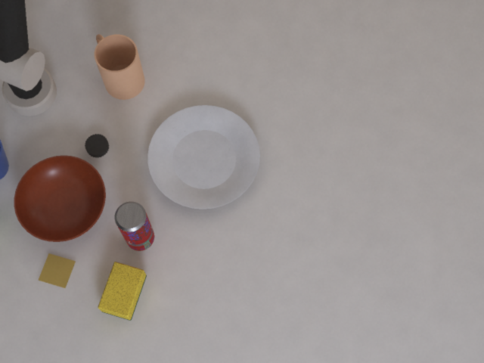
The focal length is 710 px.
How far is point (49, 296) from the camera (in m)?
1.28
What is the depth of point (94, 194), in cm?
133.3
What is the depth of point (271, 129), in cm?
139.5
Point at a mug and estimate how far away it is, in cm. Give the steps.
Location: (119, 59)
Edge pixels: (111, 35), (127, 98)
Apparent span = √((127 − 111)² + (98 − 35)²) = 65 px
Actual span ≈ 12.8 cm
Distance = focal length × actual span / apparent span = 710 × 12.8 / 65 = 139.8 cm
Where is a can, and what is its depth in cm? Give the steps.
Location: (134, 225)
Edge pixels: (121, 232), (148, 219)
Apparent span = √((148 − 121)² + (232 − 219)²) = 30 px
Actual span ≈ 5.0 cm
Distance = focal length × actual span / apparent span = 710 × 5.0 / 30 = 118.3 cm
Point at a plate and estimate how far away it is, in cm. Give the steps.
Location: (203, 156)
Edge pixels: (154, 181), (253, 132)
Apparent span = √((253 − 154)² + (181 − 132)²) = 110 px
Actual span ≈ 21.1 cm
Distance = focal length × actual span / apparent span = 710 × 21.1 / 110 = 136.2 cm
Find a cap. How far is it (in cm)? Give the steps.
Location: (97, 145)
Edge pixels: (88, 137), (105, 154)
Apparent span = √((105 − 88)² + (154 − 137)²) = 24 px
Actual span ≈ 4.7 cm
Distance = focal length × actual span / apparent span = 710 × 4.7 / 24 = 139.0 cm
